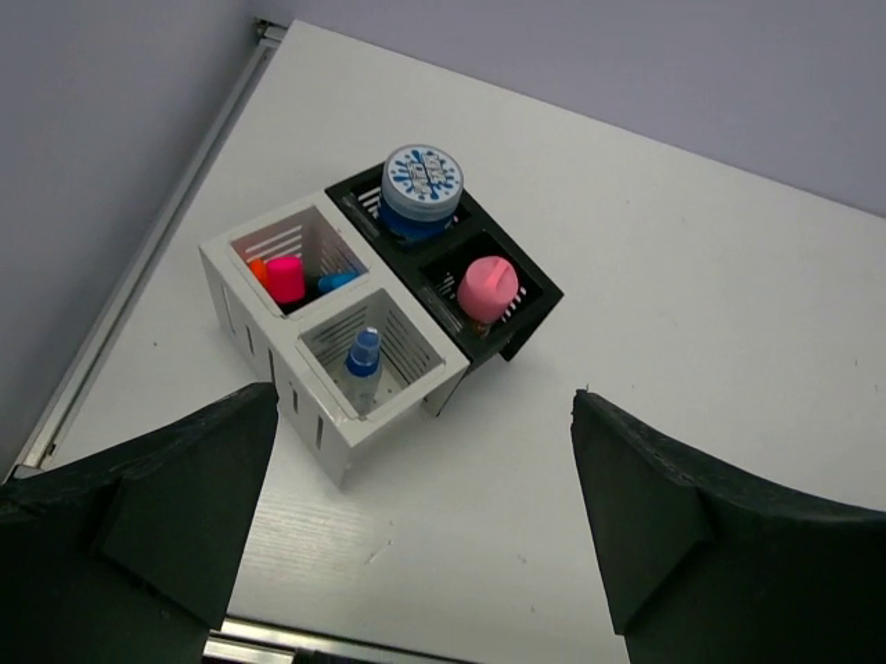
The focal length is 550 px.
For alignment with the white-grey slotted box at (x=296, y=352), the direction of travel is left.
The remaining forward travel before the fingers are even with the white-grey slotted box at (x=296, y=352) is 144mm.
